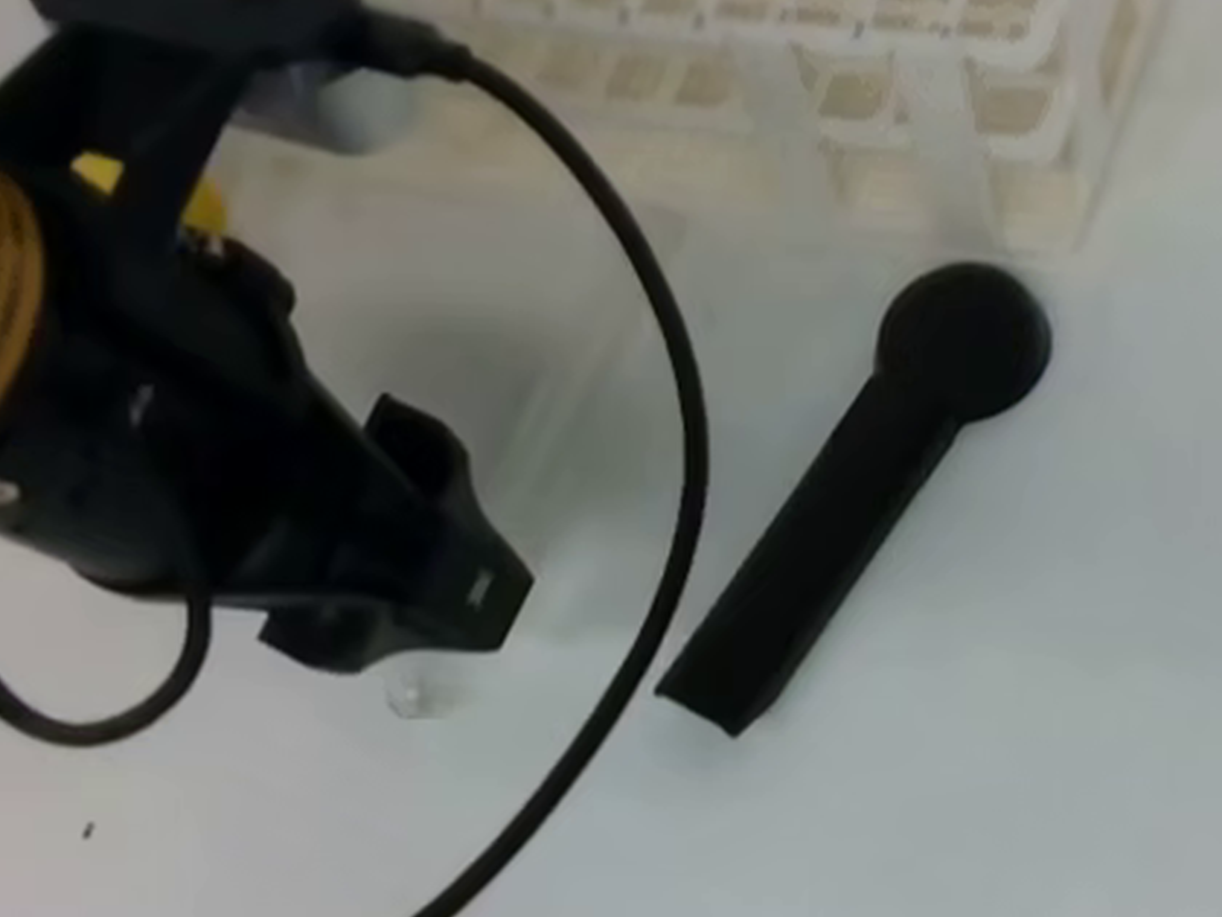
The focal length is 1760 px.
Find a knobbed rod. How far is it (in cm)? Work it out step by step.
Location: (853, 499)
Edges: (672, 697), (1016, 279)
Span in pixels = sqrt((1016 - 672)^2 + (697 - 279)^2) = 541 px
Real span: about 13.7 cm
Depth = focal length * real span / span in pixels = 1760 * 13.7 / 541 = 44.6 cm
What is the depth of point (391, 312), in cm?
49.5
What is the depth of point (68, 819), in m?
0.456
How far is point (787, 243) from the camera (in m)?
0.468
